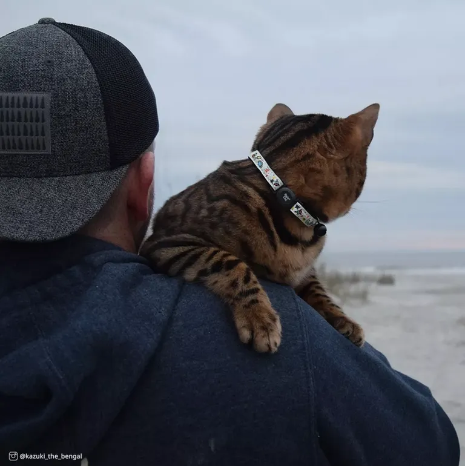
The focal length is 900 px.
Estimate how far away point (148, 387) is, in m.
0.632
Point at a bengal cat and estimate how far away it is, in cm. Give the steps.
Pixel: (260, 225)
Endpoints: (211, 290), (375, 103)
Span in the image = √((375 − 211)² + (290 − 103)²) = 249 px
Physical span ≈ 23.0 cm
Depth = focal length × physical span / span in the image = 900 × 23.0 / 249 = 83.1 cm
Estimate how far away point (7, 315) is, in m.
0.630
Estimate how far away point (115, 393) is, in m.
0.618
